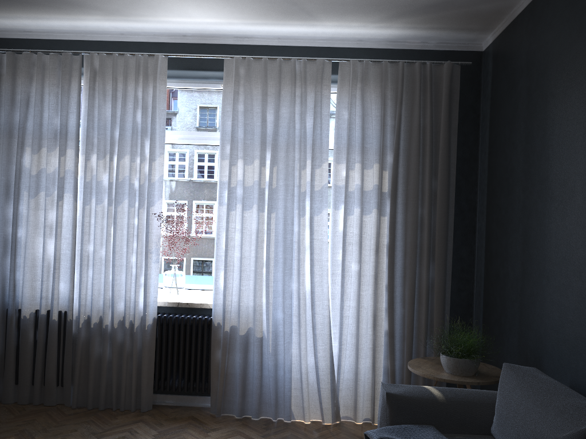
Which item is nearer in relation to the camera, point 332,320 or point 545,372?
point 545,372

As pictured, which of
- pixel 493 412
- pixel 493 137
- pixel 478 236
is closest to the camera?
pixel 493 412

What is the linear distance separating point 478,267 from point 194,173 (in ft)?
8.05

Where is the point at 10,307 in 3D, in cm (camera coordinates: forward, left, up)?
(397, 221, -62)

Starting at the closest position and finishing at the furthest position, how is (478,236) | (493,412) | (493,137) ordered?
(493,412), (493,137), (478,236)

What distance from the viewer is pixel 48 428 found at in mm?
3534

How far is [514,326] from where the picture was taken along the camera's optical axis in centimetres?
325

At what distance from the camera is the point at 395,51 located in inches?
161

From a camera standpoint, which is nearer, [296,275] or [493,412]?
[493,412]

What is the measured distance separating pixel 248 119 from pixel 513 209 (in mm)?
2008

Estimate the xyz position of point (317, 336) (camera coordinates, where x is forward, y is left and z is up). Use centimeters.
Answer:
(383, -19, -82)

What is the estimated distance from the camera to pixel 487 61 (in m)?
3.97

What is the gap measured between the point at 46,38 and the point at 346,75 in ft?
8.13

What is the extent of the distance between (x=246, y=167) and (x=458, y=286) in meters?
1.92

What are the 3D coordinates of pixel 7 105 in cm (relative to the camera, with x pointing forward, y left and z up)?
(399, 224, 96)

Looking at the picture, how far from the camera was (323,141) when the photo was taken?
154 inches

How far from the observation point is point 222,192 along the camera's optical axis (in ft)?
12.9

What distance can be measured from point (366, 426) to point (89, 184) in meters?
2.81

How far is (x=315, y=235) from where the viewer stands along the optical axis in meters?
3.86

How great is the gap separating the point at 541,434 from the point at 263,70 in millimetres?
3022

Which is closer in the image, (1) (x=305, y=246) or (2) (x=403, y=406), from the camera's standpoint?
(2) (x=403, y=406)

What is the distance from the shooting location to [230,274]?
3888 millimetres

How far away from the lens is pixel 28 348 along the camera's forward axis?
3.97 metres
